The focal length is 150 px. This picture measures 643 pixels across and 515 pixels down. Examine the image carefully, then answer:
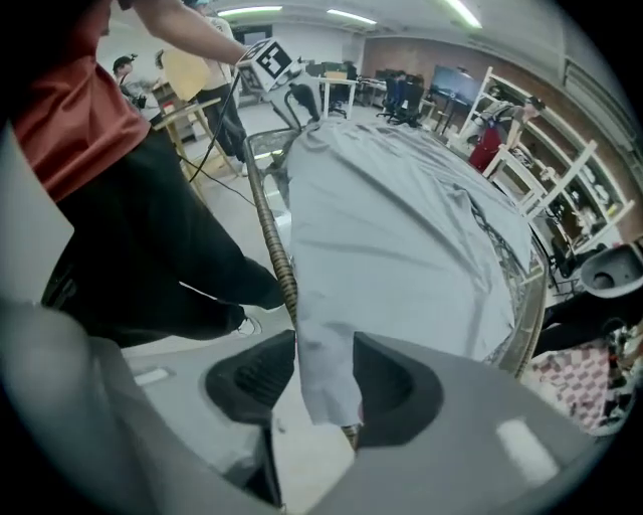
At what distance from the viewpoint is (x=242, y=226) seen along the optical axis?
1055 millimetres

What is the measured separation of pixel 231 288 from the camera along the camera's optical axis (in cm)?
45.4

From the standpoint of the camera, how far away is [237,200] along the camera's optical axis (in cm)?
115.9

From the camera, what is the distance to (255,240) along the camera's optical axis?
1.016m

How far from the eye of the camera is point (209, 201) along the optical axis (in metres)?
1.146

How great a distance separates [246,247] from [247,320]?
52.2cm

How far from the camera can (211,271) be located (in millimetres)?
365

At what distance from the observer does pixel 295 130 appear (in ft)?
1.002

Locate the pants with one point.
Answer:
(402, 230)

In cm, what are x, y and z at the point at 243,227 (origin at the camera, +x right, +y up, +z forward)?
(-59.9, 22.5, 105.3)

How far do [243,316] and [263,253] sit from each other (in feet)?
1.469

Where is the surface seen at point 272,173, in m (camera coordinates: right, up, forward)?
(-0.103, 0.173, 0.279)

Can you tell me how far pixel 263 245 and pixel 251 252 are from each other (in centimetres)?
9.7

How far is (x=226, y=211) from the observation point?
1109 millimetres
